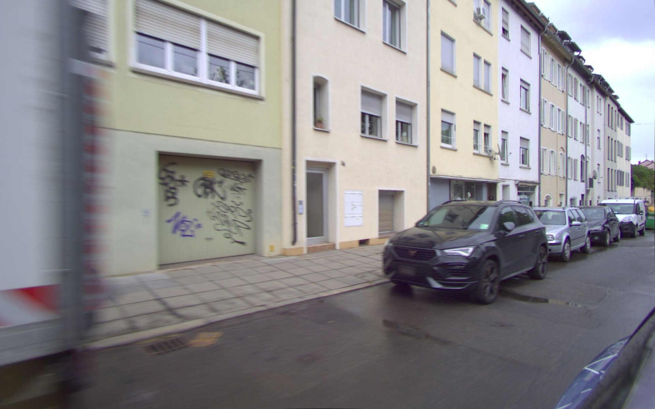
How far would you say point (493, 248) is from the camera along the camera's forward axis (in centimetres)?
524

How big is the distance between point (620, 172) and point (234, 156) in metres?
47.5

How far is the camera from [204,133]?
7.22 meters

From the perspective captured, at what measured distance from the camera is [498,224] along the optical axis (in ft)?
19.1

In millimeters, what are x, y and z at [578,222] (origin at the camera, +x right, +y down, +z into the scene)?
(7182, 590, 9541)

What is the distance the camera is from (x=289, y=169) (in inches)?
335

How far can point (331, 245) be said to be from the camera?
31.1 ft

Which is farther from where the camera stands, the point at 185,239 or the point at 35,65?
the point at 185,239

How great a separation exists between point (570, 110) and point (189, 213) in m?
30.3

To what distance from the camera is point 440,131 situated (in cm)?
1357

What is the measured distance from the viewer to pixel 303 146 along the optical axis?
885 cm

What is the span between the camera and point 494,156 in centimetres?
1710

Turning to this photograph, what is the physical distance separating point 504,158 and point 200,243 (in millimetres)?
17546

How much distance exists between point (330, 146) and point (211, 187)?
3.45 metres

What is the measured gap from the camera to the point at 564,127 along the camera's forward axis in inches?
1005

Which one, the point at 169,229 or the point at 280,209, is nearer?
the point at 169,229

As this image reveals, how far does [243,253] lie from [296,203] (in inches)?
68.6

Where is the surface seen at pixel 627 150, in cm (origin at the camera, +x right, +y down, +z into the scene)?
(3881, -614, 4313)

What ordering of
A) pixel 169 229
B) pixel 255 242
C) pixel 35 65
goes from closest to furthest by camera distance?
pixel 35 65 → pixel 169 229 → pixel 255 242

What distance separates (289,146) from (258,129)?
0.86 meters

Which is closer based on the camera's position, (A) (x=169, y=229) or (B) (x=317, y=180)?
(A) (x=169, y=229)

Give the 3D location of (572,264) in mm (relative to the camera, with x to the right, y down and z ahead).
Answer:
(6308, 1550, 8571)

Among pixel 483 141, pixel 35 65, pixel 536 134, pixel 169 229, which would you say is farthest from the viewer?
pixel 536 134
